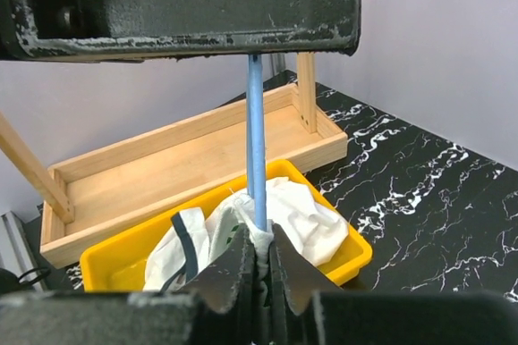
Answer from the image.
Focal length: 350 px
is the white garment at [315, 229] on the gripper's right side yes
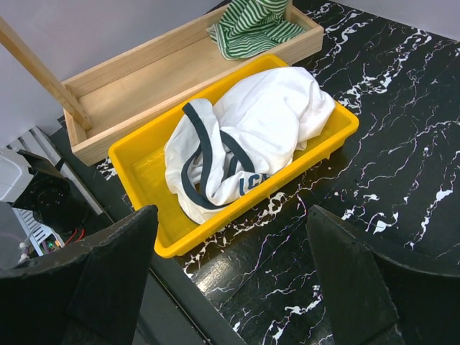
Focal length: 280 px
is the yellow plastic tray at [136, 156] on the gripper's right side no
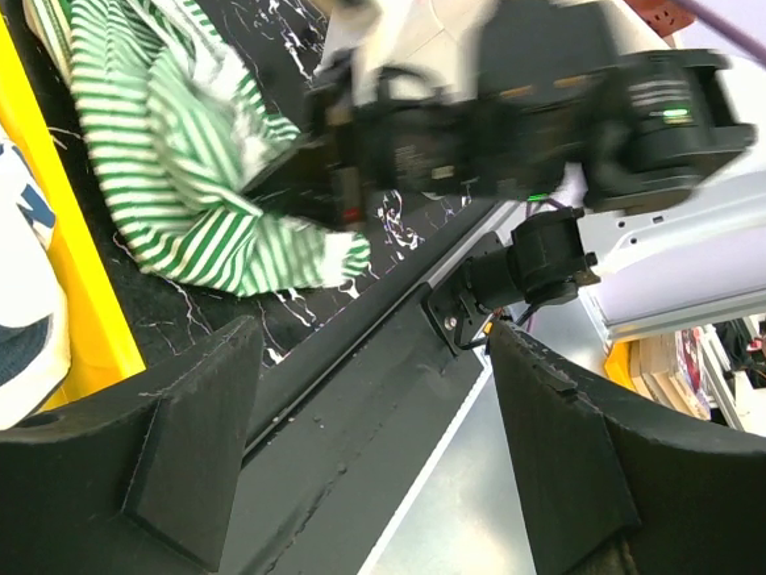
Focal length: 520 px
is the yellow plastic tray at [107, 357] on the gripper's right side no
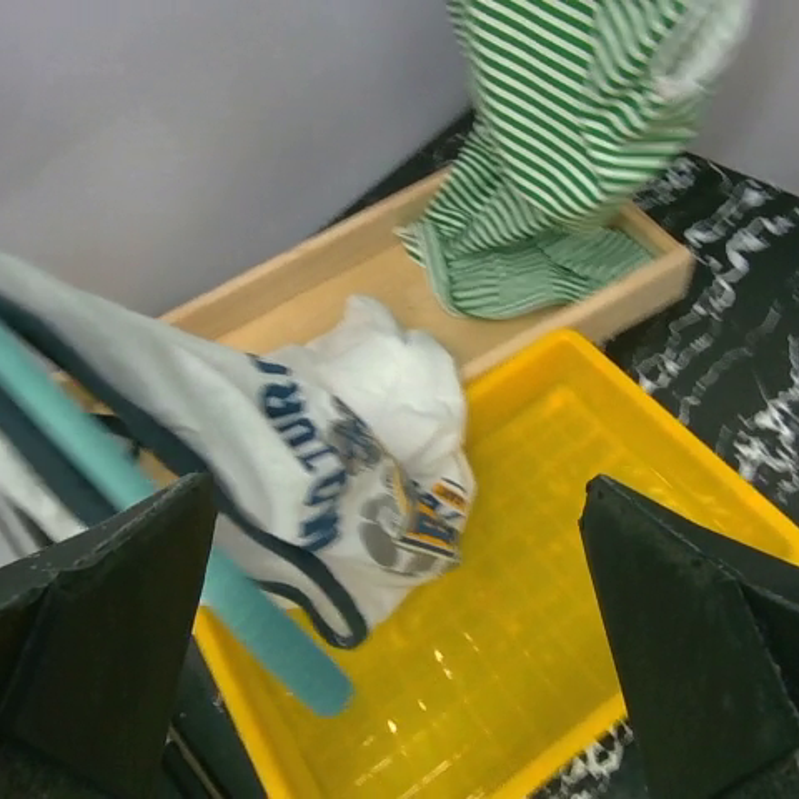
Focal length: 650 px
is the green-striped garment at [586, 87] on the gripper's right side yes
